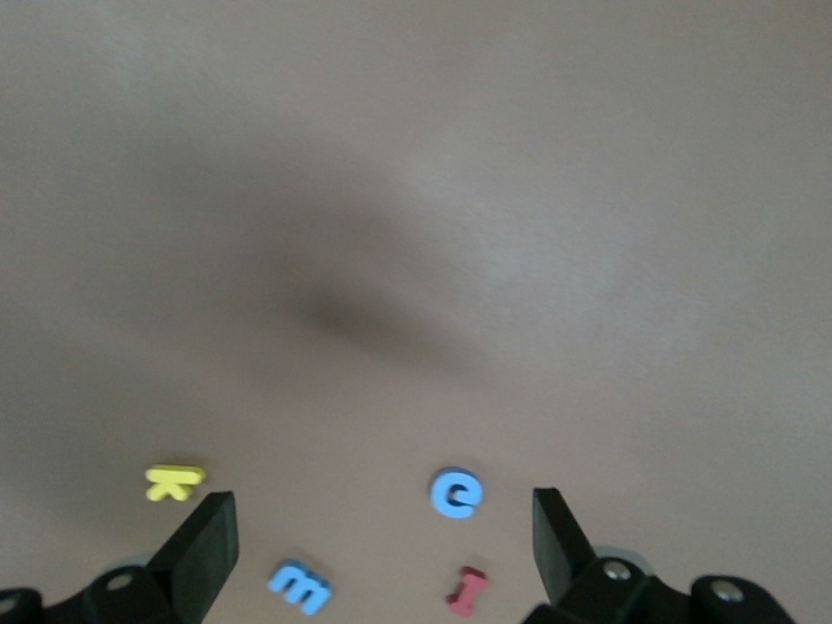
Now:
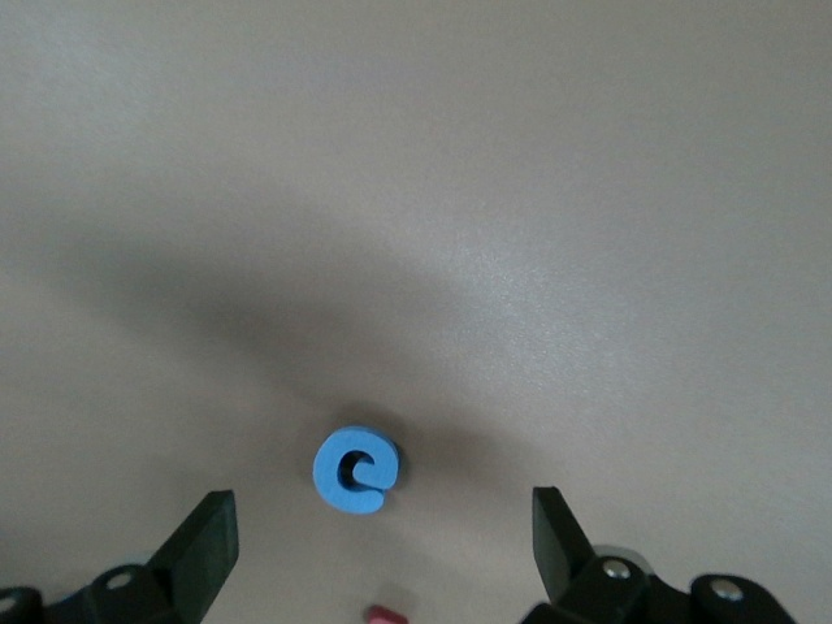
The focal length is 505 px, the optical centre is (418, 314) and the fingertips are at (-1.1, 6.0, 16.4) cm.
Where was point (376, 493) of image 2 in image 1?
[469, 507]
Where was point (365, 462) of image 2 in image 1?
[462, 489]
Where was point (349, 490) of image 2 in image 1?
[452, 505]
